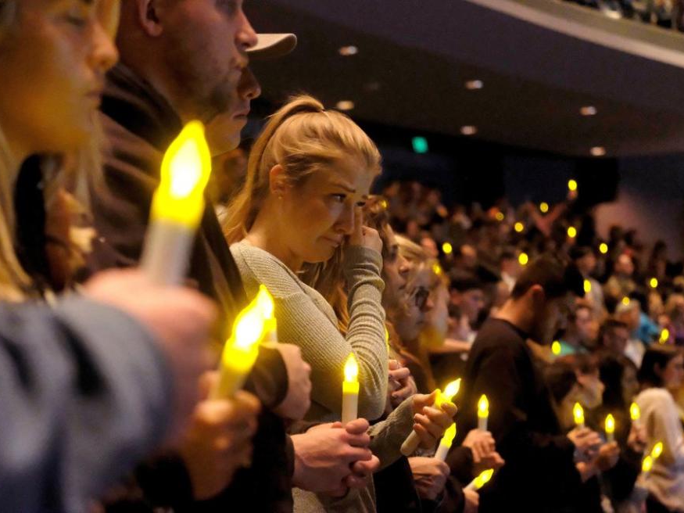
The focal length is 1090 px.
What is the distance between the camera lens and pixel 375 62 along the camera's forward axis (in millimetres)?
9102

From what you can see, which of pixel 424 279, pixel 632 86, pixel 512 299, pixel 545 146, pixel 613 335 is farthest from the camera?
pixel 545 146

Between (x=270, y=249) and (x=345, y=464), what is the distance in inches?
21.7

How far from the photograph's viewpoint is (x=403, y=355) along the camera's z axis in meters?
2.96

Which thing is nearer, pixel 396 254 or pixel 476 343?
pixel 396 254

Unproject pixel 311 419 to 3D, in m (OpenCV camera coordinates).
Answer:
(-0.05, 0.27, 1.82)

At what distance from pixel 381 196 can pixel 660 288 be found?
8.11m

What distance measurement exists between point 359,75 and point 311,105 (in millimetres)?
7697

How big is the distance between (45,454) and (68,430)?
0.06ft

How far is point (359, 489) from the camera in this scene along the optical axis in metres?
1.83

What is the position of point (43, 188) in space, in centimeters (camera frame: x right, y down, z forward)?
(-26, -6, 94)

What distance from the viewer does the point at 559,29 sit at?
29.3 feet

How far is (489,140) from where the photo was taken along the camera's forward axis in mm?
13713

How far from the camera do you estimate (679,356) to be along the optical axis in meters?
5.23

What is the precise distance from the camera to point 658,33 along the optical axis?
33.5 ft

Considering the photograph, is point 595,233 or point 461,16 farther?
point 595,233

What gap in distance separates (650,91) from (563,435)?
7853 mm

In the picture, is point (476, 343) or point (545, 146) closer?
point (476, 343)

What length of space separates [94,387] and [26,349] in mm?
42

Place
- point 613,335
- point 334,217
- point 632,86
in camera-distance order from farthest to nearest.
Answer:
point 632,86
point 613,335
point 334,217

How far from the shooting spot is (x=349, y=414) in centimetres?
135

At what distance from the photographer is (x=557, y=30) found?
8.90m

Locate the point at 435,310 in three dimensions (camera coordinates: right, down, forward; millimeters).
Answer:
(304, 175, 3545)
